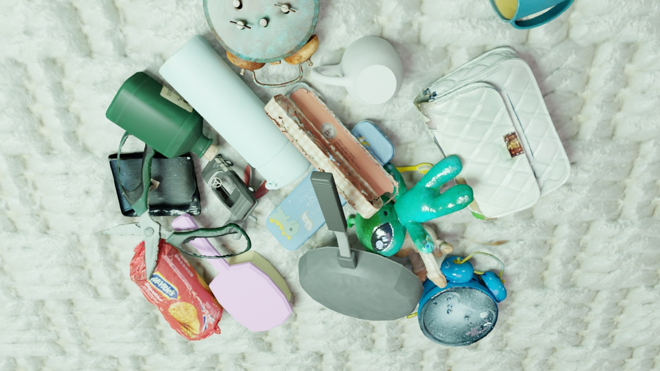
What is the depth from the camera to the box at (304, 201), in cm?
62.4
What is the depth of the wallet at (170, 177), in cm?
64.0
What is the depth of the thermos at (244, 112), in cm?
57.7
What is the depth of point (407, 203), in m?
0.570
